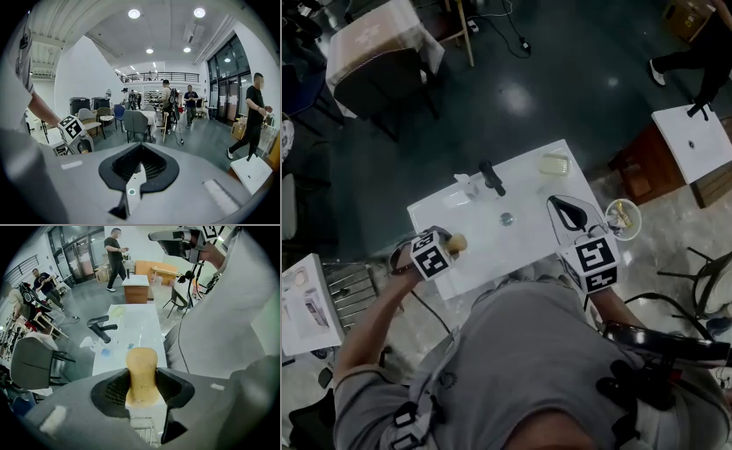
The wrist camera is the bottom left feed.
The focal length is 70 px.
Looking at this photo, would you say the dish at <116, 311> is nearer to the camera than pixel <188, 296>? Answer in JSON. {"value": true}
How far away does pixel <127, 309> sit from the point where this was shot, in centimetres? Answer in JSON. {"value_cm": 52.6}
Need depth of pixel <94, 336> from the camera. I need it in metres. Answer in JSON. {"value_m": 0.938}
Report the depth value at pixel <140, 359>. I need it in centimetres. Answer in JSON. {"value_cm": 8.8}
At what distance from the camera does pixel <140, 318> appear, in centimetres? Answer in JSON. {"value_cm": 49.3}
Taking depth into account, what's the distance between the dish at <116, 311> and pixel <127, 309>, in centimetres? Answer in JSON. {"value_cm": 9.6}
